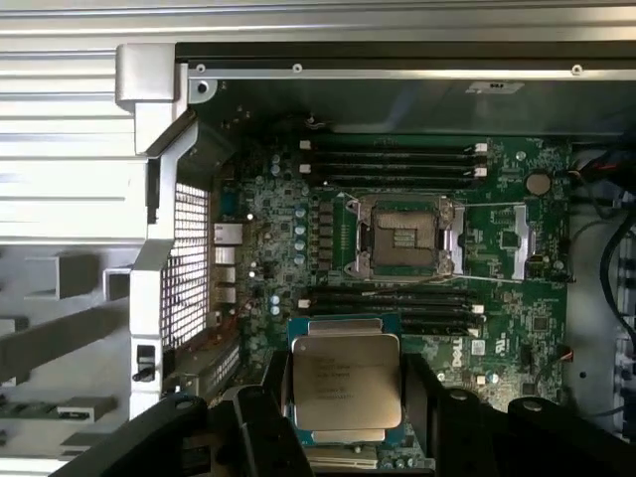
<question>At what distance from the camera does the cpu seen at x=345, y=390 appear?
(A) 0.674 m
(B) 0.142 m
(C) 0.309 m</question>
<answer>(B) 0.142 m</answer>
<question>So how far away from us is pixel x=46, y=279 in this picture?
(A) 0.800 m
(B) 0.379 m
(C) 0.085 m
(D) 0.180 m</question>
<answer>(B) 0.379 m</answer>
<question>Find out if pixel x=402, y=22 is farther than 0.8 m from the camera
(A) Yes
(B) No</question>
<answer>(B) No</answer>
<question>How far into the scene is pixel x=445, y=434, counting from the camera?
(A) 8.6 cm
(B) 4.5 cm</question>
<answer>(A) 8.6 cm</answer>
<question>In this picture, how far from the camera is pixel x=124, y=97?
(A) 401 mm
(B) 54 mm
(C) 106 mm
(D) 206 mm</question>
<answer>(D) 206 mm</answer>
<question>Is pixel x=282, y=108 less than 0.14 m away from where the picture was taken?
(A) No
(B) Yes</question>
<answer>(A) No</answer>
